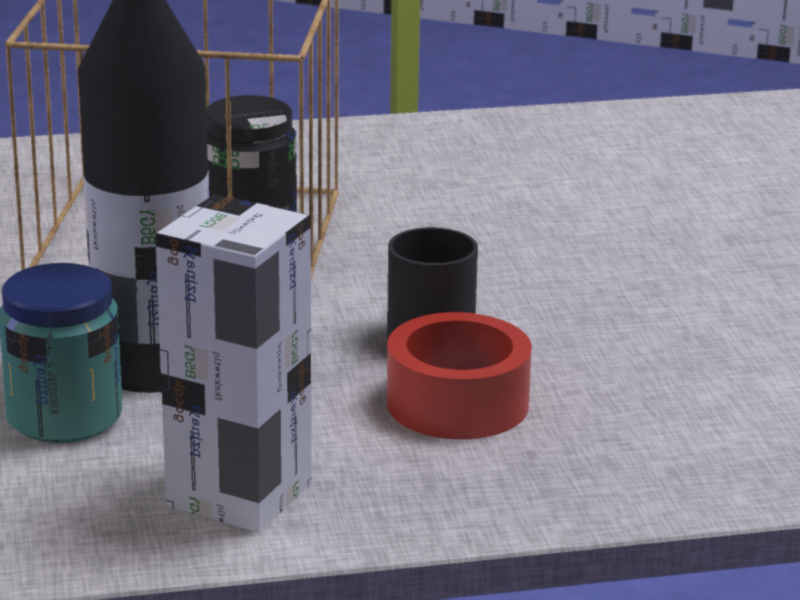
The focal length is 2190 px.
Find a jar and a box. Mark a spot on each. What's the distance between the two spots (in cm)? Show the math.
Jar: pixel (60, 352), depth ≈ 147.8 cm
Box: pixel (235, 360), depth ≈ 136.6 cm
Difference in the image plane ≈ 12.7 cm
Depth difference = 147.8 - 136.6 = 11.2 cm
Distance = √(difference in the image plane² + depth difference²) = √(12.7² + 11.2²) = 16.9 cm
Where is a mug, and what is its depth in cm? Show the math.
Position in the image: (430, 274)
Opposite edges: (388, 284), (476, 284)
Span in pixels = 476 - 388 = 88 px
Actual span ≈ 6.5 cm
Depth = focal length · actual span / span in pixels = 2190 · 6.5 / 88 = 161.8 cm
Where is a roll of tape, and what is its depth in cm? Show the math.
Position in the image: (458, 392)
Opposite edges: (387, 376), (529, 376)
Span in pixels = 529 - 387 = 142 px
Actual span ≈ 10.0 cm
Depth = focal length · actual span / span in pixels = 2190 · 10.0 / 142 = 154.2 cm
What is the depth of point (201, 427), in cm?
140.1
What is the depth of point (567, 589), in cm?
289.1
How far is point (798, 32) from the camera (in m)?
4.684
